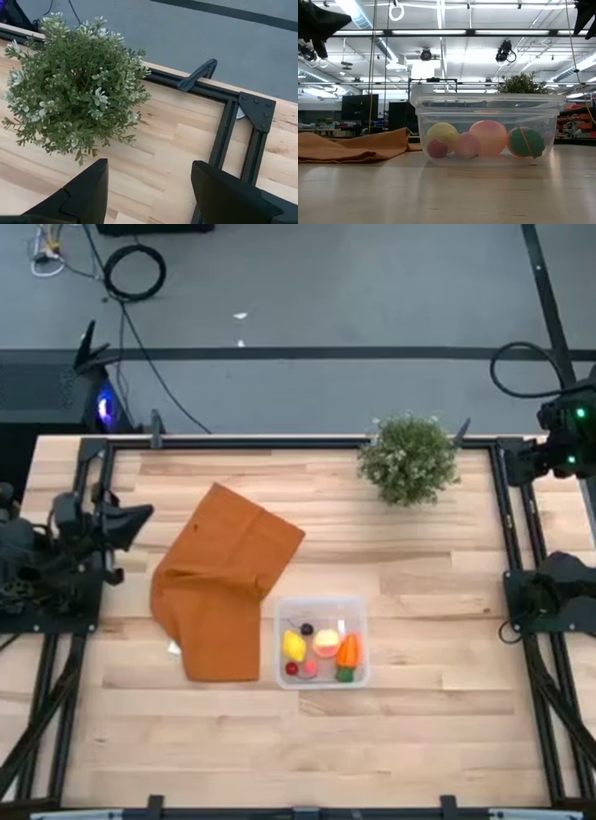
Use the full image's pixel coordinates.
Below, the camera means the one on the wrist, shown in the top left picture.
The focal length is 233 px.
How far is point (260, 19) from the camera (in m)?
1.445
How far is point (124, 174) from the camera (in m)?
0.413
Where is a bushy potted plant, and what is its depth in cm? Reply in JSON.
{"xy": [77, 88], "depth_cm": 26.9}
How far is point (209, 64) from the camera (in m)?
0.412
